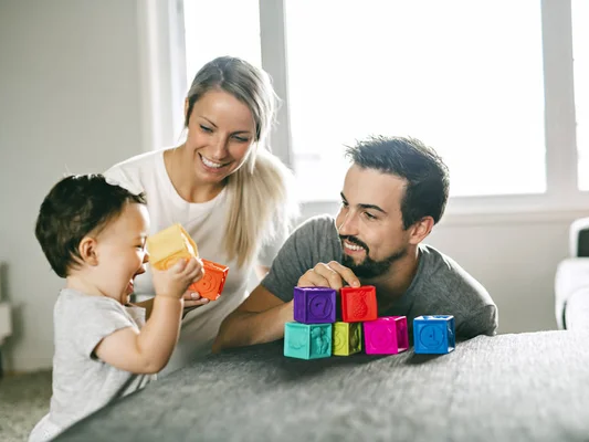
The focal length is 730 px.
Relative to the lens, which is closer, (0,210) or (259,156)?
(259,156)

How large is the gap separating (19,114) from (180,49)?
2.84 ft

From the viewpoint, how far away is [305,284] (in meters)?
1.55

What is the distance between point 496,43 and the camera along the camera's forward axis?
370 centimetres

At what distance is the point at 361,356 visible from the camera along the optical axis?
1.37 metres

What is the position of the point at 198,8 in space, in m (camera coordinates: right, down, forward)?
(-0.50, -1.11, 3.86)

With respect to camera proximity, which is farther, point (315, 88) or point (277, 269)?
point (315, 88)

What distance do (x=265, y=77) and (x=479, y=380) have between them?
1.28 metres

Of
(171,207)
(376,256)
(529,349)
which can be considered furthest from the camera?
(171,207)

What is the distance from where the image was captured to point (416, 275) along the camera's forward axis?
5.86ft

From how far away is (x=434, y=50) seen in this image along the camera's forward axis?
147 inches

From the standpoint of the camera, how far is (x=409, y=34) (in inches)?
148

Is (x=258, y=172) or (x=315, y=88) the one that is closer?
(x=258, y=172)

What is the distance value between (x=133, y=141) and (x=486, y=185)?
179 cm

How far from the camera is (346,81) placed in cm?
382

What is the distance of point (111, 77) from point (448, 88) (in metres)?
1.69

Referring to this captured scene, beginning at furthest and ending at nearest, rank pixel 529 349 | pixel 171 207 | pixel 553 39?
pixel 553 39, pixel 171 207, pixel 529 349

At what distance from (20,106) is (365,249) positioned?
2.45m

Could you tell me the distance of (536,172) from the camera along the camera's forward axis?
12.2 feet

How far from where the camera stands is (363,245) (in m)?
1.80

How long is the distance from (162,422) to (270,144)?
295 centimetres

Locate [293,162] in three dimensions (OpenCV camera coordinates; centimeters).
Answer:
(-1, -30, 384)

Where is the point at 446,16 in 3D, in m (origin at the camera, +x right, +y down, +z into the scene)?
(0.77, -1.04, 3.72)
